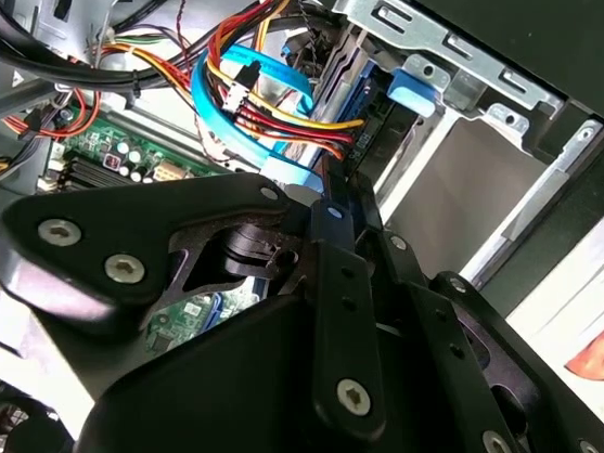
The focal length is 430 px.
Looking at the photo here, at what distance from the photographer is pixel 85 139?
315 millimetres

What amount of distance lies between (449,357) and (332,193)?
0.068 m

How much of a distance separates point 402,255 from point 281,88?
217 mm

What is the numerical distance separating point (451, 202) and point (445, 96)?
0.364 ft

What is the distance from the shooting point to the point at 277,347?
77 mm

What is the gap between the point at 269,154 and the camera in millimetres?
153

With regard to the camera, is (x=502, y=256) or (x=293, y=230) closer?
(x=293, y=230)

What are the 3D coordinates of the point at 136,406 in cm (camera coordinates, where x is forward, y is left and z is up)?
(5.7, 2.2, -2.4)

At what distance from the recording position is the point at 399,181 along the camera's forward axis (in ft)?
0.572

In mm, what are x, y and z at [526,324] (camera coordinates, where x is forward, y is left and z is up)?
(417, -222, -97)

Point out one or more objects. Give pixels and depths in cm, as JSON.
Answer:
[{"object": "disk", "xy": [375, 124], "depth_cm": 16.1}]

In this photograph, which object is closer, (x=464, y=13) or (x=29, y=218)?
(x=29, y=218)

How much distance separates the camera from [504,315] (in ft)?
0.591

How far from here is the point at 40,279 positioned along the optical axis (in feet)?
0.211

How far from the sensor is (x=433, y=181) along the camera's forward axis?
29.5 centimetres

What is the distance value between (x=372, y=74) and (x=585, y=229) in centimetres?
10.0

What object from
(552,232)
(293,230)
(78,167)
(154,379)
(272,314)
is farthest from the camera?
(78,167)

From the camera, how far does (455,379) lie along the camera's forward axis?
76 millimetres
